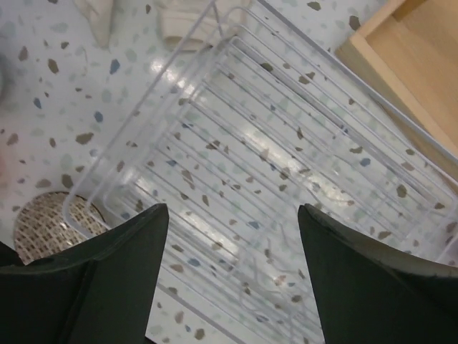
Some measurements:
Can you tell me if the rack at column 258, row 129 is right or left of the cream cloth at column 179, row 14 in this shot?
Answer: right
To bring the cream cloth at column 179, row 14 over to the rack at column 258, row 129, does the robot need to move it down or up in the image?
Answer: down
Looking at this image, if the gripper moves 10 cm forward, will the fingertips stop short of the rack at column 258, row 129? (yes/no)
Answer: Yes.
